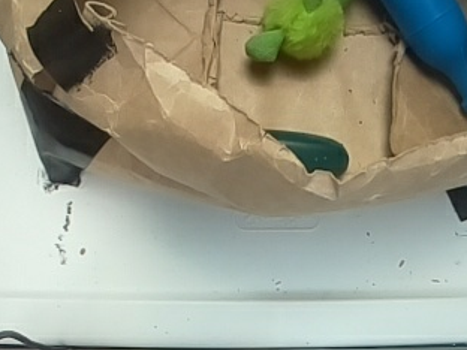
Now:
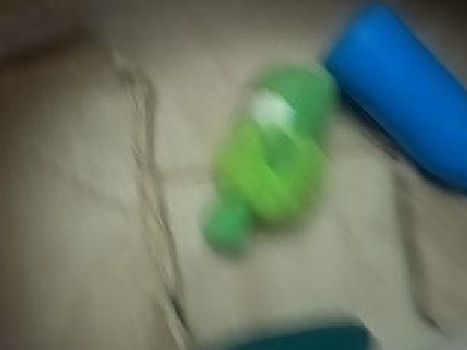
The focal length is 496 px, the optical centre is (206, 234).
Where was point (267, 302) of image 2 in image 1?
[277, 120]
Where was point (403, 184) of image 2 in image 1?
[396, 63]
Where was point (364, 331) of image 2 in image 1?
[343, 152]
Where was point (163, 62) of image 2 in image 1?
out of view
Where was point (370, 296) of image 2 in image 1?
[353, 135]
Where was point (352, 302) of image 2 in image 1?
[339, 136]
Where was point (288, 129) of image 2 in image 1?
out of view
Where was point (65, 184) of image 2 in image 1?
[152, 4]
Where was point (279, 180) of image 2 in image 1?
[307, 17]
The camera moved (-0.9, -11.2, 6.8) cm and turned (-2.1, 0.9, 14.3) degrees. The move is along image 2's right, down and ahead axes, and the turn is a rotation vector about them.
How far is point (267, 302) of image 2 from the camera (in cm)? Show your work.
In image 1: (277, 120)
Lens distortion: small
With the camera's turn undone = (277, 120) rotated by (2.1, -0.9, -14.3) degrees = (237, 88)
Disparity in y = 88 − 302 = -214 px
Pixels from centre = 88 − 234 = -146 px
Depth = (focal length × move down − pixels from centre × move ahead) / disparity = (496 × (-11.2) − (-146) × 6.8) / (-214) = (-5555.2 − (-992.8)) / (-214) = -4562.4 / (-214) = 21.3 cm
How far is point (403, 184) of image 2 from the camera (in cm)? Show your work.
In image 1: (396, 63)
Lens distortion: small
With the camera's turn undone = (396, 63) rotated by (2.1, -0.9, -14.3) degrees = (339, 2)
Disparity in y = 2 − 184 = -182 px
Pixels from centre = 2 − 234 = -232 px
Depth = (focal length × move down − pixels from centre × move ahead) / disparity = (496 × (-11.2) − (-232) × 6.8) / (-182) = (-5555.2 − (-1577.6)) / (-182) = -3977.6 / (-182) = 21.9 cm
